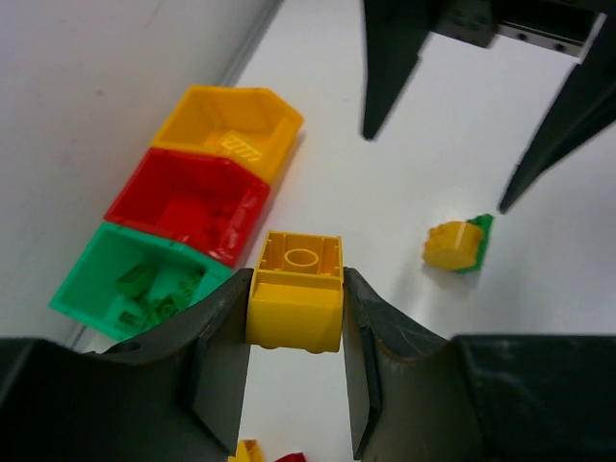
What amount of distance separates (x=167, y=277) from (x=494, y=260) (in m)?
0.401

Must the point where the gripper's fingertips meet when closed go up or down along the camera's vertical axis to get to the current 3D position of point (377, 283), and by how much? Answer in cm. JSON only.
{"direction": "down", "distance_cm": 3.7}

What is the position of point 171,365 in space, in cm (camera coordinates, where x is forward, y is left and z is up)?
(6.2, 2.3, -2.1)

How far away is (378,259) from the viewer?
17.09 inches

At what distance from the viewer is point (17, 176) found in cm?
45.5

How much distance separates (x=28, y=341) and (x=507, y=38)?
2.136 ft

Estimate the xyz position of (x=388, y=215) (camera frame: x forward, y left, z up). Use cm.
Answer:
(45.6, -9.4, 2.5)

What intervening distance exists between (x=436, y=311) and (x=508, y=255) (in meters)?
0.097

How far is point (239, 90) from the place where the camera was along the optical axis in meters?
0.528

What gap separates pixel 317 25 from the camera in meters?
0.676

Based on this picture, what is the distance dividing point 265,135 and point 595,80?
1.577 ft

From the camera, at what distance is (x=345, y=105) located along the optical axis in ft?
1.846

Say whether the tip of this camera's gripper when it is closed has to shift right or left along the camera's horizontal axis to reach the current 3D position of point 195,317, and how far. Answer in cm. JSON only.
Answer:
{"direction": "left", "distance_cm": 2.3}

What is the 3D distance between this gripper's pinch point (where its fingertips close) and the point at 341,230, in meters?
0.320

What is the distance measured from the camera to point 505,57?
1.694 ft

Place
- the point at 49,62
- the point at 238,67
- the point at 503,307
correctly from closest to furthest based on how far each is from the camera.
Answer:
1. the point at 503,307
2. the point at 49,62
3. the point at 238,67

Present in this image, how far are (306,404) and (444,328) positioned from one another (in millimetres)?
160

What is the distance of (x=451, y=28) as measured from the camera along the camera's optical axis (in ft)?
0.704

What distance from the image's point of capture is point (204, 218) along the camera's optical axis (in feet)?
1.748

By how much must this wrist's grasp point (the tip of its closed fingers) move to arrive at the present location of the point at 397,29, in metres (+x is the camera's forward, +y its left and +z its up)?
(0.049, -0.052, 0.126)

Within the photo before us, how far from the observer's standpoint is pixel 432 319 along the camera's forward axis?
1.266ft

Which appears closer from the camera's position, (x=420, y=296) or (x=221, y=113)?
(x=420, y=296)

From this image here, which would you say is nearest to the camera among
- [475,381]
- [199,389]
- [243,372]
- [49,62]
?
[475,381]

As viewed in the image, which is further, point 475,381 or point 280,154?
point 280,154

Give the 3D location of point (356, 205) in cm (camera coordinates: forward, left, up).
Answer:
(47.6, -5.8, 3.8)

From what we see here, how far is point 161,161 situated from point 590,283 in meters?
0.528

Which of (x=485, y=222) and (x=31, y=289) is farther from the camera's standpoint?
(x=31, y=289)
